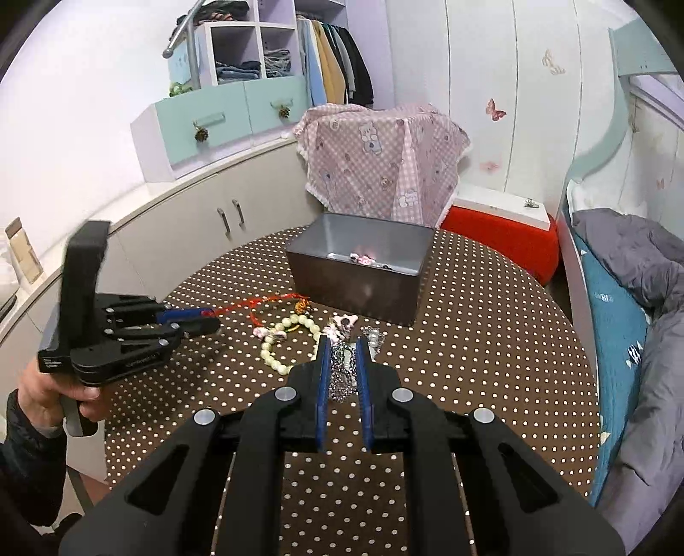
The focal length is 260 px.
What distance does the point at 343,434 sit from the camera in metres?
0.183

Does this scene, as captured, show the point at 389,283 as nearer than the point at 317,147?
Yes

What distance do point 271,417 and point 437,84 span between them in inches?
66.55

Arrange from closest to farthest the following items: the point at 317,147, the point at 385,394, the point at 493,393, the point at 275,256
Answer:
the point at 385,394
the point at 493,393
the point at 275,256
the point at 317,147

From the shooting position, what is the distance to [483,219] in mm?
1185

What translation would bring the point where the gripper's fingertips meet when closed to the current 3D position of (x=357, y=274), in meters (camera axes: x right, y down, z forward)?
(0.015, -0.041, 0.120)

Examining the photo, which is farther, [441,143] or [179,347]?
[441,143]

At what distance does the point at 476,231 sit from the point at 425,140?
58.3 cm

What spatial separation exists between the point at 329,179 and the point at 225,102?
56.0 cm

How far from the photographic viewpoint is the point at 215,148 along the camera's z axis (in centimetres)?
79.7

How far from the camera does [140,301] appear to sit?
208 mm

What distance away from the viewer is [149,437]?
170 millimetres

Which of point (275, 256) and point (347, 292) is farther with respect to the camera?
point (275, 256)

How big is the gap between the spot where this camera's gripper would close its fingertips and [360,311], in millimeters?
152

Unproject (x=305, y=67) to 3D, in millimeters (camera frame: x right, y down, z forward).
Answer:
(-168, -1009, 953)

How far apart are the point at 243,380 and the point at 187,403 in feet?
0.217

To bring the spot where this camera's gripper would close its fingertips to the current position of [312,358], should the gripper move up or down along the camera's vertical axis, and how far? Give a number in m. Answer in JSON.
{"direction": "down", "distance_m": 0.039}

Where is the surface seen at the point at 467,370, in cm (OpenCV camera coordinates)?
(11.7, 8.4, 21.4)

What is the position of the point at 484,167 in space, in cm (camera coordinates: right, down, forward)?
(85.8, -67.0, 131.1)

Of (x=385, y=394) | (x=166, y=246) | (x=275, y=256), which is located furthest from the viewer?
(x=166, y=246)

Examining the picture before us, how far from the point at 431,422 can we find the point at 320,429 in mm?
31

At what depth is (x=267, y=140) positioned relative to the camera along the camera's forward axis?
98.3cm

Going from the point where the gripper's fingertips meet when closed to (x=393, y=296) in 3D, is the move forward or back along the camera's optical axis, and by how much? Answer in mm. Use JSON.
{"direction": "forward", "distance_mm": 117}

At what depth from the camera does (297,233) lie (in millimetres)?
437

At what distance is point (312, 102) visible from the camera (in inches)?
41.37

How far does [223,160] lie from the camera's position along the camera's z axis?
822 mm

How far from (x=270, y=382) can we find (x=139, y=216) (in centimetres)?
66.3
